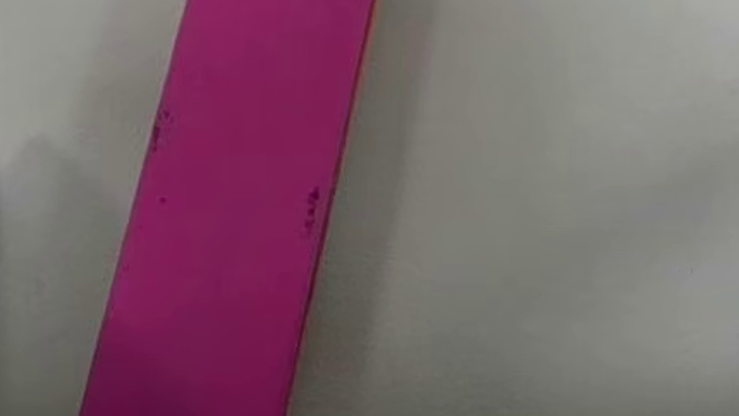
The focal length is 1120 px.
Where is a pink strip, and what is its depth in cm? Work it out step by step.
Location: (195, 358)
Edge pixels: (127, 225), (314, 269)
Size in pixels = √((314 − 127)² + (269 − 225)²) = 192 px
Actual size ≈ 2.0 cm
Depth = focal length × actual size ÷ size in pixels = 1120 × 2.0 ÷ 192 = 11.7 cm
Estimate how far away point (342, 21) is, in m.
0.12
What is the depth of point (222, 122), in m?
0.12
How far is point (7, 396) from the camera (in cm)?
12.5
